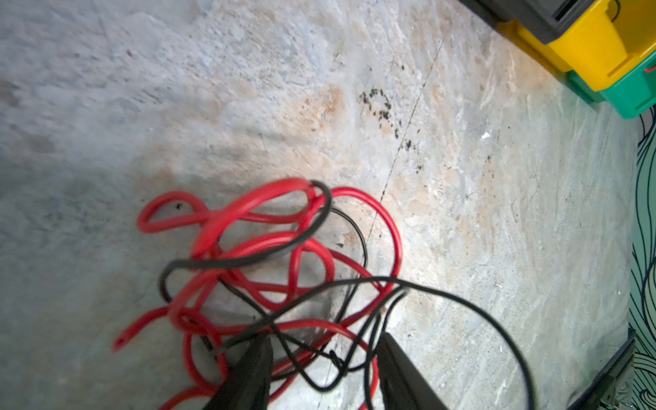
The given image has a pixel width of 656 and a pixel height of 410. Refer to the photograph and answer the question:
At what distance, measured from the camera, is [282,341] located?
9.9 cm

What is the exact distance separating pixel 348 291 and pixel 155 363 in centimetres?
8.1

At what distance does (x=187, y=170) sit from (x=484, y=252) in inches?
8.09

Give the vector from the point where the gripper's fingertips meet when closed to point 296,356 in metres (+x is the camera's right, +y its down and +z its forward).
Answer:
(-0.011, 0.010, 0.008)

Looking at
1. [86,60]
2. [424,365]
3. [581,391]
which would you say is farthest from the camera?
[581,391]

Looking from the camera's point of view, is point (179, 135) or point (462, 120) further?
point (462, 120)

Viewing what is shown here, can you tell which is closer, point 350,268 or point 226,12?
point 226,12

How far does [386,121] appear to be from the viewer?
127 mm

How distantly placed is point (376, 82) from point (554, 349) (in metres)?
0.34

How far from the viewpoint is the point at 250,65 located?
0.299ft

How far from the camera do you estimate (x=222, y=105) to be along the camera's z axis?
0.09 metres

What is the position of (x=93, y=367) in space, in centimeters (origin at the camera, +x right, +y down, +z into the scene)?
(-7.1, 4.5, 7.1)

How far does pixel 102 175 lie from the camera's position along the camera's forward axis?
2.79 inches

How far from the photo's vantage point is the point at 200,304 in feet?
0.28

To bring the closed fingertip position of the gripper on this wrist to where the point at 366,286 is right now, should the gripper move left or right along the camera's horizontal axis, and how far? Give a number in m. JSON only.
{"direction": "right", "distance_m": 0.024}

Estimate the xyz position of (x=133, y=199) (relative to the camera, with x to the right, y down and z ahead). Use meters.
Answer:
(-0.062, -0.003, 0.075)

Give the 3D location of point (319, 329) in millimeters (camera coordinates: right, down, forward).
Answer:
(-2, 52, 109)

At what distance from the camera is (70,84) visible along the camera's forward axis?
0.220ft

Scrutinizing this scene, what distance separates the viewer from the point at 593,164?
12.14 inches

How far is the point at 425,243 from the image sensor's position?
146 mm

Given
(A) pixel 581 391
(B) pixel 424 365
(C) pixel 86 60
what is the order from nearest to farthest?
(C) pixel 86 60 → (B) pixel 424 365 → (A) pixel 581 391

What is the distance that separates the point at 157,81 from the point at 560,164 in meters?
0.36

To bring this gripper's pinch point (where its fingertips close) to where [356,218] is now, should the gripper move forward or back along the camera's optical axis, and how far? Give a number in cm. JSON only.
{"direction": "forward", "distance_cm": 2.5}

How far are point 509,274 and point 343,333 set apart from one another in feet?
0.60

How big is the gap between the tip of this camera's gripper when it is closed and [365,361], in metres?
0.04

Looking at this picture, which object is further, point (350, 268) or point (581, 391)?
point (581, 391)

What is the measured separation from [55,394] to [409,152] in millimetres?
169
